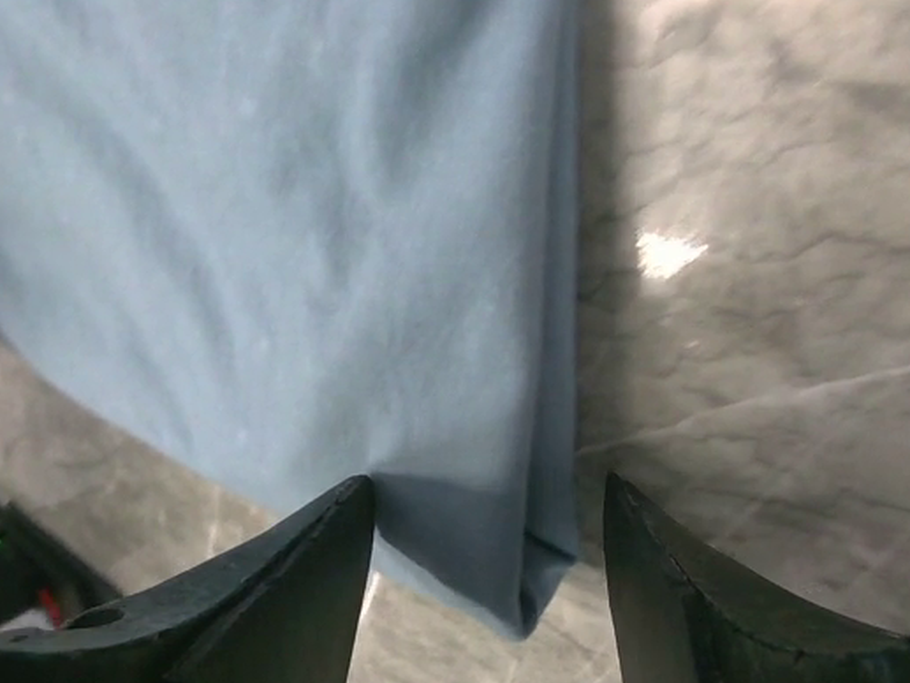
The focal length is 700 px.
### side-to-side offset of the cloth at 263,217 from fingertips
5.2 cm left

### how far forward must the claw go to be level with the cloth at 263,217
Roughly 5.4 cm

